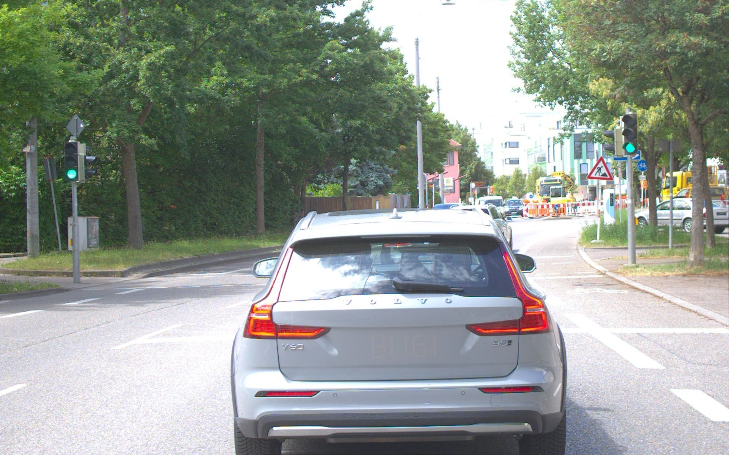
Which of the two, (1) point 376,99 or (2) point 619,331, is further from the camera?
(1) point 376,99

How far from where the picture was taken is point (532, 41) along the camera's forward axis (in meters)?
40.8

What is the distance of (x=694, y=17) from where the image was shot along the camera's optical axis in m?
22.9

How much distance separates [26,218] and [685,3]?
2744 centimetres

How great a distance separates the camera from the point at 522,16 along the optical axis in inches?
1583

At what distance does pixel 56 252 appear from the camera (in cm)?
3603

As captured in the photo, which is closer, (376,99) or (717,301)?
(717,301)

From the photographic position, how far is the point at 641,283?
2294 centimetres

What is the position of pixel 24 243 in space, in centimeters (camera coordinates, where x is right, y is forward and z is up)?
(-1131, 4360, -69)

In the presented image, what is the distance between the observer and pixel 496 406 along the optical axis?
20.8ft

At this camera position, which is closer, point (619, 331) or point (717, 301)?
point (619, 331)

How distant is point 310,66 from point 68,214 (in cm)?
1018

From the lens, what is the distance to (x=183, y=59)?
111ft

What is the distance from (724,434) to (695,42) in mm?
14412

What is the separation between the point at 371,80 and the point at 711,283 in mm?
28368

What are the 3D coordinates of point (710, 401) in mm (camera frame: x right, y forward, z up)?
(2693, 10038, -1369)

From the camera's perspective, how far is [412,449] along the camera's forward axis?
6.75 meters

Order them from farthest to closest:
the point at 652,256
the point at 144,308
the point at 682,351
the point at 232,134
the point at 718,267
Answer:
the point at 232,134, the point at 652,256, the point at 718,267, the point at 144,308, the point at 682,351

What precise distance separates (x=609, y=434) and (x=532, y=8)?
3340cm

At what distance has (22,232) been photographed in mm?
43528

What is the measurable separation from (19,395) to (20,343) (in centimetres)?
511

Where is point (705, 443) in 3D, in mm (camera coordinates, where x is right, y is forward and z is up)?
(2189, 8303, -1398)

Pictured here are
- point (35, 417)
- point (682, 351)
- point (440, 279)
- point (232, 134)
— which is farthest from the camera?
point (232, 134)
